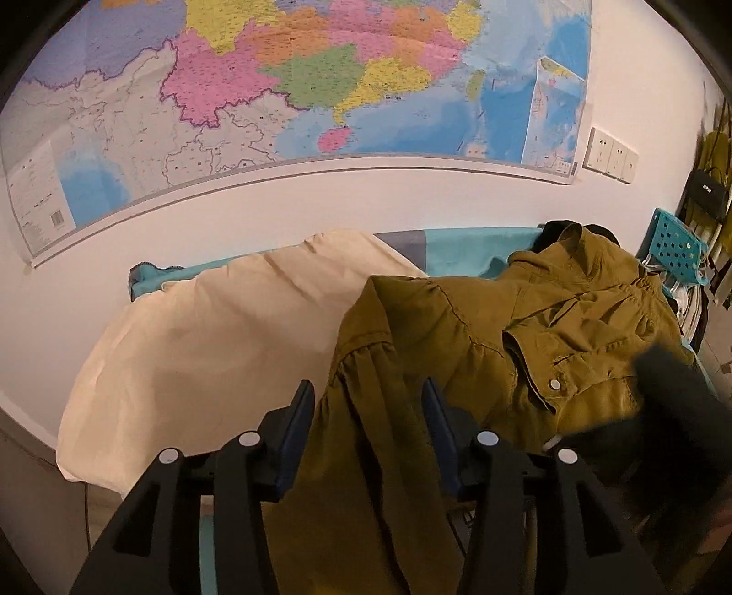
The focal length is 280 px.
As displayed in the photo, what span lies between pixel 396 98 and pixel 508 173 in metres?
0.203

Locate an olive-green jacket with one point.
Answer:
(481,330)

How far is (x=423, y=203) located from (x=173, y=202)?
12.37 inches

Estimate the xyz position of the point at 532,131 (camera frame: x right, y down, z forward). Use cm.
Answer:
(24.5, -26.7, 29.1)

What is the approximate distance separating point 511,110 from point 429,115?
13.0 cm

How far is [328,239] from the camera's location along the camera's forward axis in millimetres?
303

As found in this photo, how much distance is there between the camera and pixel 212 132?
0.215 metres

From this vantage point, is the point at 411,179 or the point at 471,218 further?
the point at 471,218

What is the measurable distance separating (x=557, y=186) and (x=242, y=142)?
487 mm

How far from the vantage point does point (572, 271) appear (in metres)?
0.352

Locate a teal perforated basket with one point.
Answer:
(677,247)

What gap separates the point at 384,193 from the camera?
325 millimetres

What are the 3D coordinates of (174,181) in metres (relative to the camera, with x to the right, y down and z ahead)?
(-0.211, -0.147, 0.234)

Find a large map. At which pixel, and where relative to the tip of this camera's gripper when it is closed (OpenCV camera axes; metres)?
(298, 92), offset (-0.067, -0.257, 0.082)

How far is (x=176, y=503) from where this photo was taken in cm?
4.9

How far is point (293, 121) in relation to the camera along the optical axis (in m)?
0.235

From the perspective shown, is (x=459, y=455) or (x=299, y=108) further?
(x=299, y=108)

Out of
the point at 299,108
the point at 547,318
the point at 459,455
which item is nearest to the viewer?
the point at 459,455

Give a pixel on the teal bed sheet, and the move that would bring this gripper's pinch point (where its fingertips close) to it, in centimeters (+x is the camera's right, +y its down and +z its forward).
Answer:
(462, 252), offset (14.6, -12.7, 26.4)

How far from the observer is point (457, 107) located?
0.257 m

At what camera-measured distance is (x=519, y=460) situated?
0.211 ft

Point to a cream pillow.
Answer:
[220, 339]
